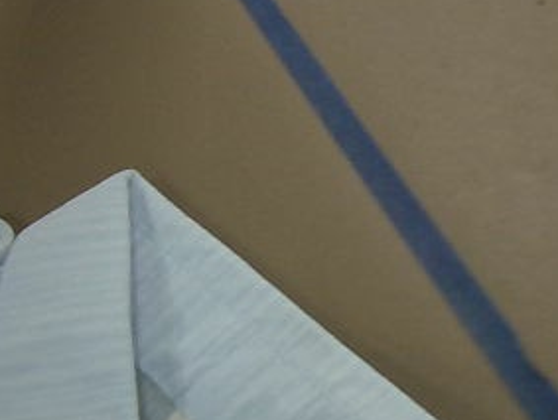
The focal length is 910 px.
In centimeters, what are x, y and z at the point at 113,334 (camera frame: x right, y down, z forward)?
(-4.5, 3.5, 25.9)

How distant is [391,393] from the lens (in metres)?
0.22

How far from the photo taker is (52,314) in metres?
0.27

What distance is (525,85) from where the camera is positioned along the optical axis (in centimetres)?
26.6

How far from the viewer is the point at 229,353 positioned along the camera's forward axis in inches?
9.64

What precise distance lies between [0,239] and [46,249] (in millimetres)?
22

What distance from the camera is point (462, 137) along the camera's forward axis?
263 mm

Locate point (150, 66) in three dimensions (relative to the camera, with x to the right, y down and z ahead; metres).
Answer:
(-0.043, -0.049, 0.324)

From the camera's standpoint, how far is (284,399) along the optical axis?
9.02 inches

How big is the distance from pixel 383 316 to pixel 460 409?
0.03m

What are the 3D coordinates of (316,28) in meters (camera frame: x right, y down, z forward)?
(0.013, -0.061, 0.308)

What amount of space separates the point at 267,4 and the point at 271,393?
0.15 m

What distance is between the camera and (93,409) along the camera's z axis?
248 mm

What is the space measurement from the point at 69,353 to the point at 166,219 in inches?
1.89

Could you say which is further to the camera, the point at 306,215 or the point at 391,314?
the point at 306,215

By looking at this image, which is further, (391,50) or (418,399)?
(391,50)

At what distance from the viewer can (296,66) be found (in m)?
0.30

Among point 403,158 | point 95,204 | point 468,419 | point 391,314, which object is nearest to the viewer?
point 468,419

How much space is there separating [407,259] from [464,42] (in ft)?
0.26

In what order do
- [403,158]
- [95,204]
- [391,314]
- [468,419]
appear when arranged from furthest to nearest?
[95,204], [403,158], [391,314], [468,419]

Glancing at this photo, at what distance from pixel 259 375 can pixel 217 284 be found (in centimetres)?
3.3

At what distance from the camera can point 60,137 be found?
12.55 inches

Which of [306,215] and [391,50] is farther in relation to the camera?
[391,50]
